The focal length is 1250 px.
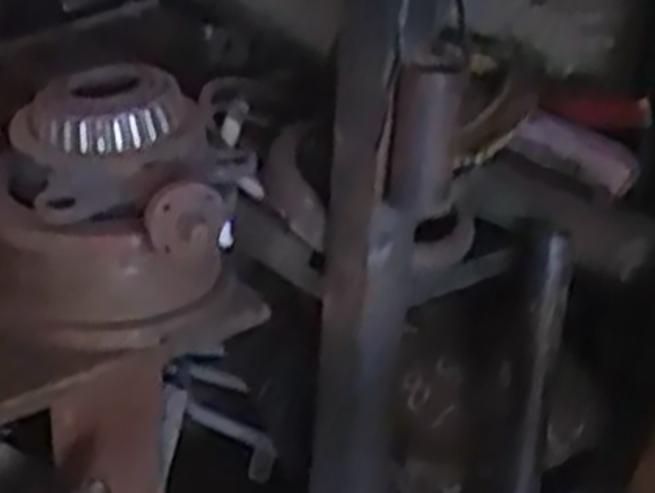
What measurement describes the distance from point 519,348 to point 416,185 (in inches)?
13.03

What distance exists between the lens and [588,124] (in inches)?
48.53

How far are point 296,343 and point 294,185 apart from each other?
0.381 m

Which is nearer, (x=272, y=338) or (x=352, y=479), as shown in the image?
(x=352, y=479)

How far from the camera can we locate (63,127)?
966 millimetres

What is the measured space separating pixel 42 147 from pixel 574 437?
1.949ft

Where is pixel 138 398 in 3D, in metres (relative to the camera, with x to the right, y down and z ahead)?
(-0.162, 0.130, 1.067)

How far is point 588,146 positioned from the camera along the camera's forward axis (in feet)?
3.970

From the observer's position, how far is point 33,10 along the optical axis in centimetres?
144.1

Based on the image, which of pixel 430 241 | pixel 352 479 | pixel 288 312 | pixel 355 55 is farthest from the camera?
pixel 288 312

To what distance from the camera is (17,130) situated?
38.96 inches

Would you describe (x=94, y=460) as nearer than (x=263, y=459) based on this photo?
Yes

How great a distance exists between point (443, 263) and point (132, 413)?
29.6 cm

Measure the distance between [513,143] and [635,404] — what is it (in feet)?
0.891

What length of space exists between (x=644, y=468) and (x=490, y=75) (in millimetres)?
400

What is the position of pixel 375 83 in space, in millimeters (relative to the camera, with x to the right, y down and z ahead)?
(35, -118, 909)

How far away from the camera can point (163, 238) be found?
92.0 cm

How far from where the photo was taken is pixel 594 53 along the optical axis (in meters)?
1.245

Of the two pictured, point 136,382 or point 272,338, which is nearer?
point 136,382

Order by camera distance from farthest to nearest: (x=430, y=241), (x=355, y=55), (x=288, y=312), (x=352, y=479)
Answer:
(x=288, y=312) > (x=352, y=479) > (x=430, y=241) > (x=355, y=55)

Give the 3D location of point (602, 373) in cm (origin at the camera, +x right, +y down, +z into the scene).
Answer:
(25.2, 11.6, 117.6)

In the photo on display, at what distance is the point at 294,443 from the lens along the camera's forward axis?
4.620ft

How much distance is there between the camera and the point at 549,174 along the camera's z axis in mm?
1175
